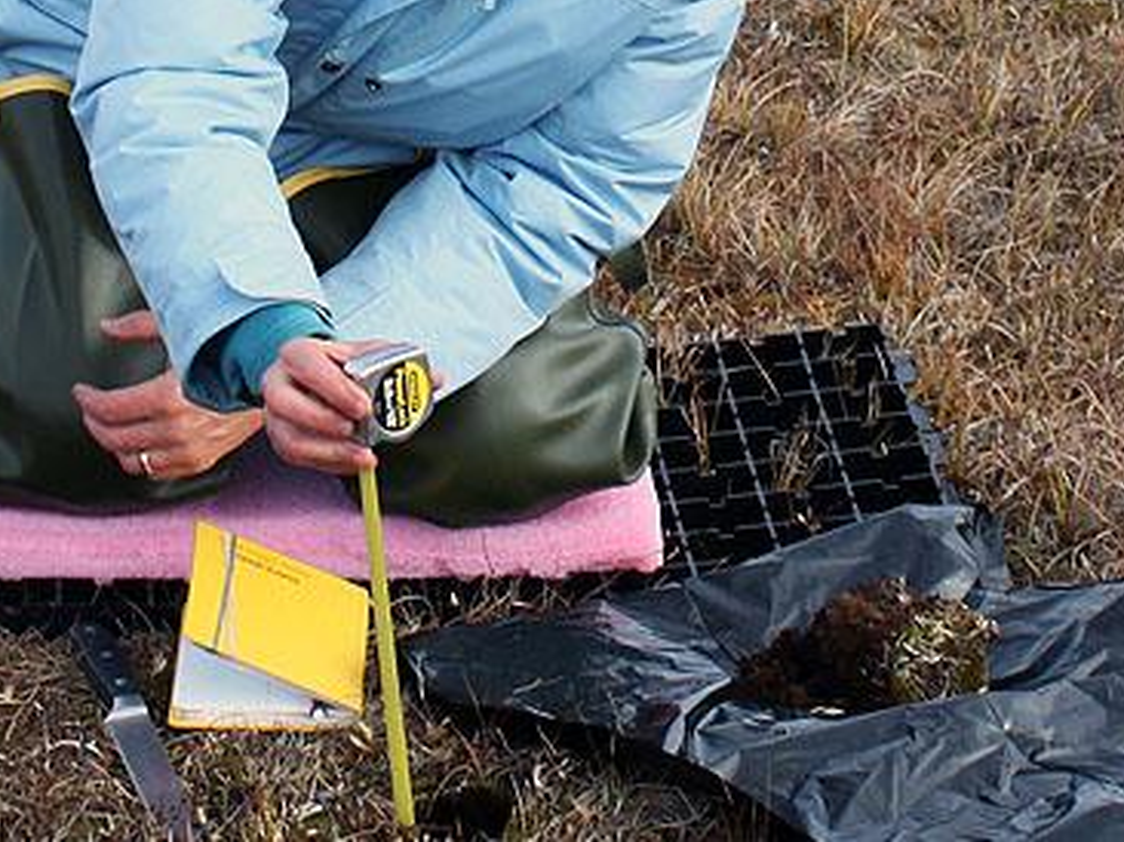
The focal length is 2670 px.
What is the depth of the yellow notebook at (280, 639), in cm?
303.3
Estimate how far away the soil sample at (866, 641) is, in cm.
302.1
